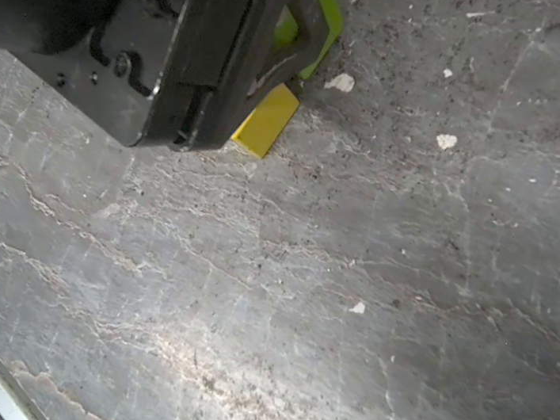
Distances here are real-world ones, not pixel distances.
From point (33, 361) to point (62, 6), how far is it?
7.38 inches

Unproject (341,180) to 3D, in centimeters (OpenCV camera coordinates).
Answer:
(2.7, -1.2, 22.3)

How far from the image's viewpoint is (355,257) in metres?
0.215

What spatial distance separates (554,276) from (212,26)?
14.5 centimetres

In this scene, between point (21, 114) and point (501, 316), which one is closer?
point (501, 316)

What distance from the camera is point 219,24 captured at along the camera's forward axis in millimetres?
130

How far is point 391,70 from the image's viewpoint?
0.732ft

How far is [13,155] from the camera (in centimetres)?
29.0

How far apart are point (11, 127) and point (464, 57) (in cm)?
23.1

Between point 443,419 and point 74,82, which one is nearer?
point 74,82

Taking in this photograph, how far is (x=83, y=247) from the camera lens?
26.3cm

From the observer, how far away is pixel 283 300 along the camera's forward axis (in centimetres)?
22.3

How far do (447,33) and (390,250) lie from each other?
89 millimetres

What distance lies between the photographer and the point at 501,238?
0.196 meters

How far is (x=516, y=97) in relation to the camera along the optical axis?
0.665 feet

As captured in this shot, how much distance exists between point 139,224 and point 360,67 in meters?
0.121

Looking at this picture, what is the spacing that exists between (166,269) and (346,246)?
0.083 m

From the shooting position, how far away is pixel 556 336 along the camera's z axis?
0.184 meters

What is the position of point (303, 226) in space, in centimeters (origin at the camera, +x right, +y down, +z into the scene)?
(1.1, 0.6, 22.5)

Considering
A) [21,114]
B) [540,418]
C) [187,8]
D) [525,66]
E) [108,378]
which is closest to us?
[187,8]

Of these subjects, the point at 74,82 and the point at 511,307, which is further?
the point at 511,307

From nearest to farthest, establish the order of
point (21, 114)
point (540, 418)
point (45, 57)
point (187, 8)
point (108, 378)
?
point (187, 8)
point (45, 57)
point (540, 418)
point (108, 378)
point (21, 114)

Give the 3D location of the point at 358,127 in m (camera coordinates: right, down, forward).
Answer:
(0.034, -0.033, 0.224)
